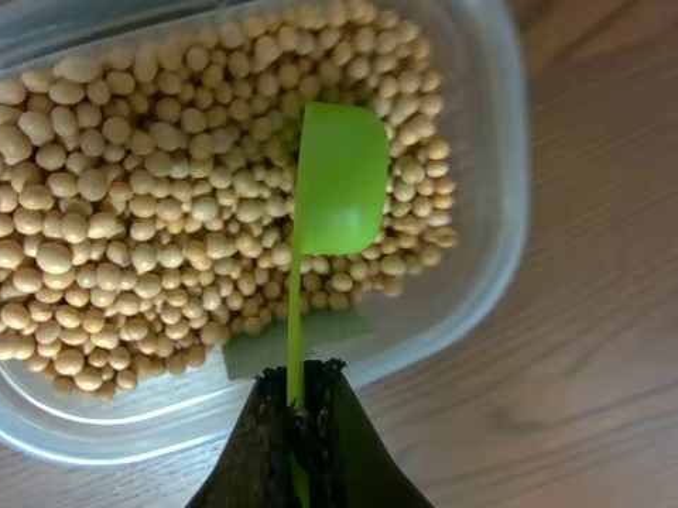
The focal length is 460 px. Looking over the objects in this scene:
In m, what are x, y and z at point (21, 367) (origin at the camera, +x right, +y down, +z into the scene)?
(-0.085, 0.031, 0.115)

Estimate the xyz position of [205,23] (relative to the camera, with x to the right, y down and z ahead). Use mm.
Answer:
(-34, -59, 112)

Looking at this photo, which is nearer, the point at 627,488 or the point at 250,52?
the point at 250,52

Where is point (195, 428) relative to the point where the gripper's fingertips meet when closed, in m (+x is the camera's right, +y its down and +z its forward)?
(-0.031, 0.017, 0.035)

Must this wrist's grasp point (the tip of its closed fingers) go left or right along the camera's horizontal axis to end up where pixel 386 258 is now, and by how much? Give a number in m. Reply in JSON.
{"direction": "right", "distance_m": 0.026}

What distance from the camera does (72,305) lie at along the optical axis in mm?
117

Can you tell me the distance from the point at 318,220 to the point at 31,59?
7.7 cm

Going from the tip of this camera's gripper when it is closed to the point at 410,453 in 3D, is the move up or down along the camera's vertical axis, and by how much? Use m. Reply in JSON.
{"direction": "down", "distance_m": 0.080}

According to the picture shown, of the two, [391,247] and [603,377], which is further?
[603,377]

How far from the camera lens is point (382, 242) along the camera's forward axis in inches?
5.91

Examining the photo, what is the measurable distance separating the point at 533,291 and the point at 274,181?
0.572 ft

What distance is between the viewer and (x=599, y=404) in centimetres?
30.6

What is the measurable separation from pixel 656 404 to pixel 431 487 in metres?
0.16

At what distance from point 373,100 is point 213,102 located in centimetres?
4.6

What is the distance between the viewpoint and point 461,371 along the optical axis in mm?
257

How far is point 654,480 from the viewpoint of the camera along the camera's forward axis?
35.8 cm

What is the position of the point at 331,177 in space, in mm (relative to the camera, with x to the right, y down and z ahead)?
(-2, -20, 121)

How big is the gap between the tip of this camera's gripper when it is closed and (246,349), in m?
0.05

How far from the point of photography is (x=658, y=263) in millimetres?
275

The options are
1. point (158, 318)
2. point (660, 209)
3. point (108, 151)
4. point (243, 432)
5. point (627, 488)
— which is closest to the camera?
point (243, 432)

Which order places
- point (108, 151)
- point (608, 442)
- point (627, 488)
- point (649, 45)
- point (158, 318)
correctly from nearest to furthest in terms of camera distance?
point (108, 151) < point (158, 318) < point (649, 45) < point (608, 442) < point (627, 488)

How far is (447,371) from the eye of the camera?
0.25m

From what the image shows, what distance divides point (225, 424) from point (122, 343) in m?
0.04

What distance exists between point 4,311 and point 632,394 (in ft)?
1.14

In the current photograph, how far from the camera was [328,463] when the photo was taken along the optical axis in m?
0.07

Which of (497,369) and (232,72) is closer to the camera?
(232,72)

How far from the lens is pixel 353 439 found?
6.6 cm
